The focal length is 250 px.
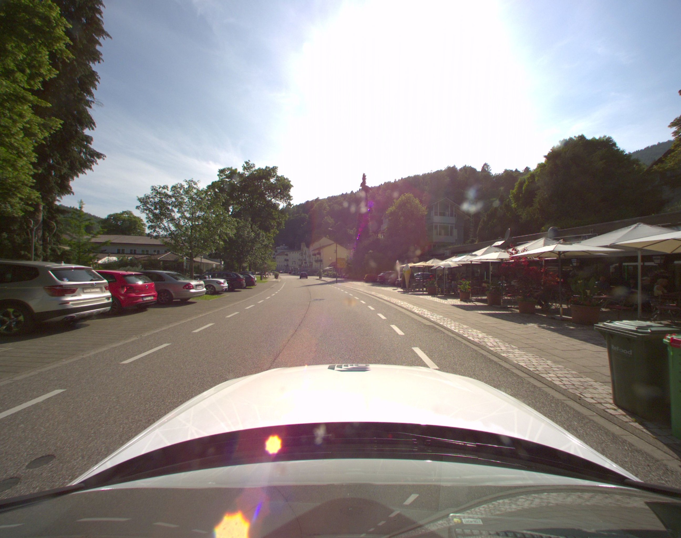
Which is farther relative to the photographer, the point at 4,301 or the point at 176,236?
the point at 176,236

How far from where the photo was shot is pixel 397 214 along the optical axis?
41409mm

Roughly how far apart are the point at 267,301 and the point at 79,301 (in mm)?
7277

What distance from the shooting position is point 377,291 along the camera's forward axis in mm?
19026

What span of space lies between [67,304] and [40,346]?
1.33 m

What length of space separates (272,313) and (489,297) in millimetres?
9180

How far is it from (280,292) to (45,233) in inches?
682

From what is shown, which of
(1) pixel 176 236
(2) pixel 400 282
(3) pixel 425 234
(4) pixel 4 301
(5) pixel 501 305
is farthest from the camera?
(3) pixel 425 234

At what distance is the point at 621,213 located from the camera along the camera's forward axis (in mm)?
26593

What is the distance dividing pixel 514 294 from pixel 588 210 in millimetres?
28227

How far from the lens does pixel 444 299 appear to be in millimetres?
13482

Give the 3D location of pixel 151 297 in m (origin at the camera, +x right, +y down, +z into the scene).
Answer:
(-7.11, 1.08, 9.36)

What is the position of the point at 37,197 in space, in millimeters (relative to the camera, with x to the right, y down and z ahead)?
(-14036, -3160, 11614)

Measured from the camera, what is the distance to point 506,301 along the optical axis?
12.5 meters

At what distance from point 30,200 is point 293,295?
14.0 m

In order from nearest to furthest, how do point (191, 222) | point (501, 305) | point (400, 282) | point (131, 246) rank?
point (501, 305) < point (191, 222) < point (400, 282) < point (131, 246)

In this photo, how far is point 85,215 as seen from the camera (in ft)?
80.4

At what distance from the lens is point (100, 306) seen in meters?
6.86

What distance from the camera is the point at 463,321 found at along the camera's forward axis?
7.36 metres

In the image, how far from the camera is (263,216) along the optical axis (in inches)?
1652

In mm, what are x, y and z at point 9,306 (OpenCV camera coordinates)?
(-7481, 866, 5672)

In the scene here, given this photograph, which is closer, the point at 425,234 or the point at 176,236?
the point at 176,236

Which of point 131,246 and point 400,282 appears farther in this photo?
point 131,246
